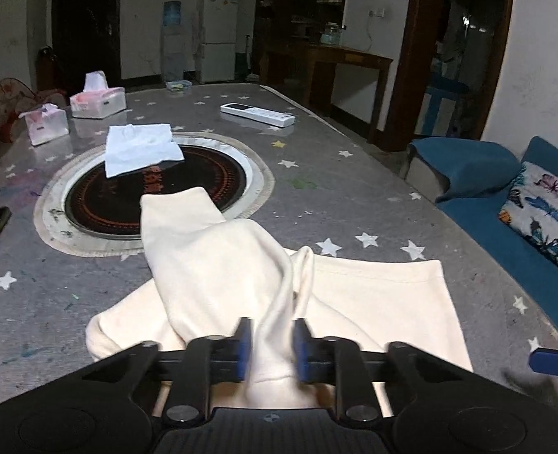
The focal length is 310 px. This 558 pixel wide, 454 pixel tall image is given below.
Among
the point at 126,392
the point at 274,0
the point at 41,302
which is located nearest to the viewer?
the point at 126,392

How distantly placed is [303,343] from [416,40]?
2512 mm

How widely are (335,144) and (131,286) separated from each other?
0.410m

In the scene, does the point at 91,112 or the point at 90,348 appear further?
the point at 91,112

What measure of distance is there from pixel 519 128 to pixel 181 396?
1960mm

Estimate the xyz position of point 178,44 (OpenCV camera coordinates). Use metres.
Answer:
(-1.447, -2.710, 3.781)

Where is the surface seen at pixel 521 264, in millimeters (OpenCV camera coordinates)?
(846, 111, 818)

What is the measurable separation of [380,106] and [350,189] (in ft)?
7.560

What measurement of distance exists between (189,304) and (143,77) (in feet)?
15.773

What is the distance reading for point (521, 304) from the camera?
0.245 meters

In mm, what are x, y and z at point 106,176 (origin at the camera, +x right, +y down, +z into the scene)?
(-237, -74, 373)

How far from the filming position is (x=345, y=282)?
0.793 feet

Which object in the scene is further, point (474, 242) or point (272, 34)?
point (272, 34)

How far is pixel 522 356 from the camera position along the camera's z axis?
0.193 m

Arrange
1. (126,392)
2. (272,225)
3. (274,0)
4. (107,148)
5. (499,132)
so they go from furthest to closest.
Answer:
(274,0), (499,132), (107,148), (272,225), (126,392)

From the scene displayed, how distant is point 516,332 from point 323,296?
0.200m

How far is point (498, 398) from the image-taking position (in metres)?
0.051

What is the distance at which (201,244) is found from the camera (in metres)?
0.221

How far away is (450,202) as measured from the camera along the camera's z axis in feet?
3.437

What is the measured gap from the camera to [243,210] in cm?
32.5

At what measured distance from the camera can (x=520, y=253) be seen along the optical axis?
0.865 meters

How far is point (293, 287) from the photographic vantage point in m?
0.192

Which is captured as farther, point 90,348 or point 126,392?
point 90,348
